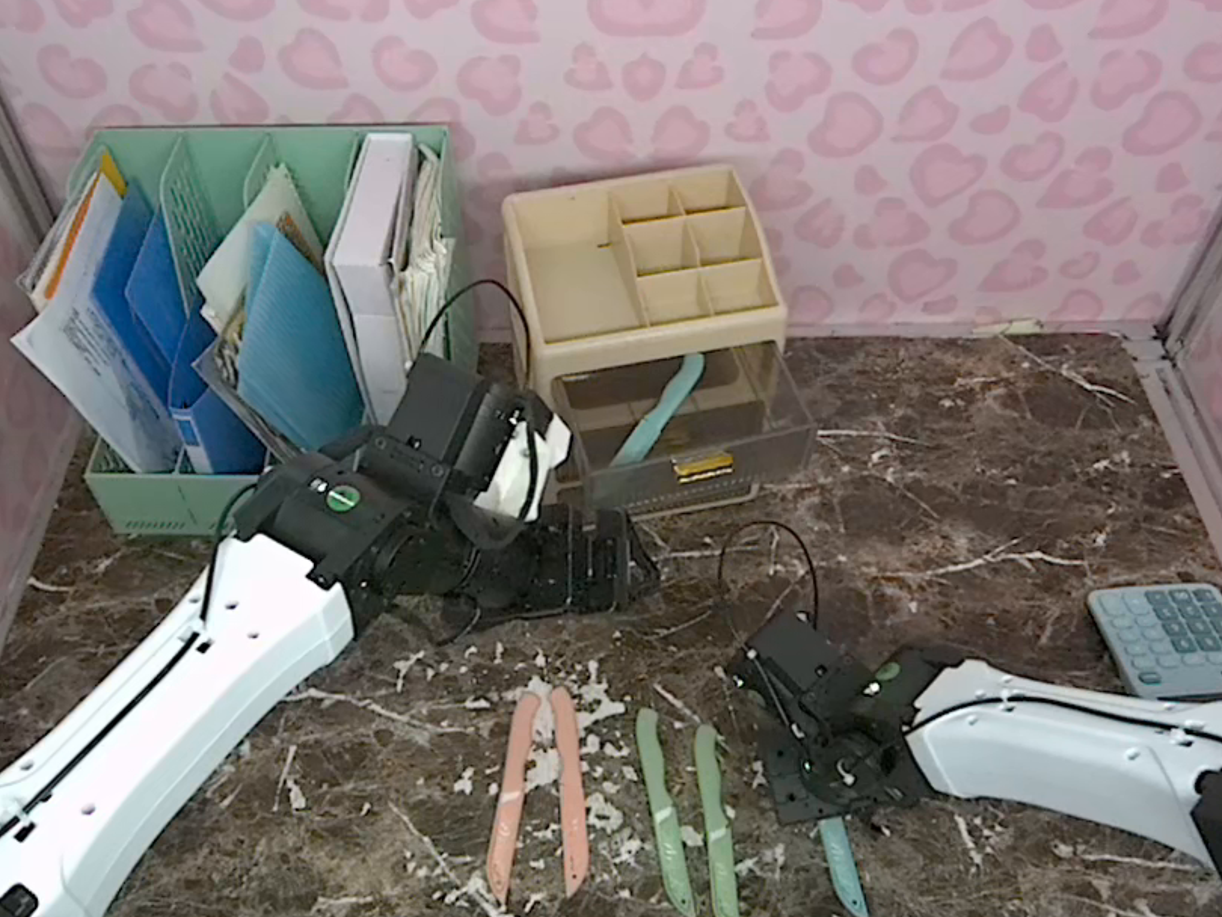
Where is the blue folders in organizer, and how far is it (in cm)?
(154, 334), 99.7 cm
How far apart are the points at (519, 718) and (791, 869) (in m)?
0.247
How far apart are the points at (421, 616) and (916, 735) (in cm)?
51.6
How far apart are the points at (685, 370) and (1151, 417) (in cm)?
54.2
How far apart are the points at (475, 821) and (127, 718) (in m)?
0.489
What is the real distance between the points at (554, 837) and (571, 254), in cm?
48.6
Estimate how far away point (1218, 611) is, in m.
0.993
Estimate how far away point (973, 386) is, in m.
1.190
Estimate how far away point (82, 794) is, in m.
0.441
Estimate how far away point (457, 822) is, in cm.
89.9
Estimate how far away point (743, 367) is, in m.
0.983
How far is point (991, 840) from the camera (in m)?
0.882
